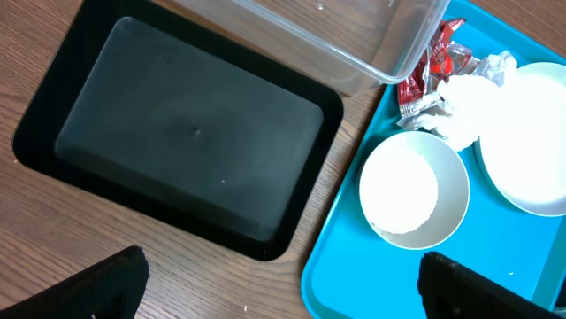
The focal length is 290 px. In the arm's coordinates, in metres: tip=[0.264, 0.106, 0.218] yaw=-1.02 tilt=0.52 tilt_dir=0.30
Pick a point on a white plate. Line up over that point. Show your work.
White plate: at (522, 143)
Where the gripper would land: (254, 200)
Offset right in the picture ≈ 0.336 m
Offset up in the picture ≈ 0.071 m
Picture right, in the arm's axes = (cos(yaw), sin(yaw)) = (cos(-1.02), sin(-1.02)) = (0.523, -0.852)
Picture up, in the arm's axes = (-sin(yaw), cos(yaw)) = (0.852, 0.523)
Move = offset right × picture right + offset up × picture up = 0.336 × (0.523, -0.852) + 0.071 × (0.852, 0.523) = (0.236, -0.249) m
New position = tip + move = (0.264, 0.106) + (0.236, -0.249) = (0.500, -0.143) m
Distance to move = √(0.236² + (-0.249)²) = 0.343 m
Lined up to begin with (within 0.02 m)? 0.343 ≥ 0.02, so no
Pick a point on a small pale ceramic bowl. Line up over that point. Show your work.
Small pale ceramic bowl: at (439, 227)
Where the gripper would land: (254, 200)
Offset right in the picture ≈ 0.198 m
Offset up in the picture ≈ -0.027 m
Picture right, in the arm's axes = (cos(yaw), sin(yaw)) = (cos(-1.02), sin(-1.02)) = (0.523, -0.852)
Picture up, in the arm's axes = (-sin(yaw), cos(yaw)) = (0.852, 0.523)
Move = offset right × picture right + offset up × picture up = 0.198 × (0.523, -0.852) + (-0.027) × (0.852, 0.523) = (0.081, -0.183) m
New position = tip + move = (0.264, 0.106) + (0.081, -0.183) = (0.345, -0.077) m
Distance to move = √(0.081² + (-0.183)²) = 0.200 m
Lined up to begin with (within 0.02 m)? 0.200 ≥ 0.02, so no
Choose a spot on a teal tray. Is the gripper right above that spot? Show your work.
Teal tray: at (506, 243)
Where the gripper would land: (254, 200)
Offset right in the picture ≈ 0.312 m
Offset up in the picture ≈ -0.054 m
Picture right, in the arm's axes = (cos(yaw), sin(yaw)) = (cos(-1.02), sin(-1.02)) = (0.523, -0.852)
Picture up, in the arm's axes = (-sin(yaw), cos(yaw)) = (0.852, 0.523)
Move = offset right × picture right + offset up × picture up = 0.312 × (0.523, -0.852) + (-0.054) × (0.852, 0.523) = (0.117, -0.294) m
New position = tip + move = (0.264, 0.106) + (0.117, -0.294) = (0.381, -0.188) m
Distance to move = √(0.117² + (-0.294)²) = 0.316 m
Lined up (within 0.02 m)? 0.316 ≥ 0.02, so no
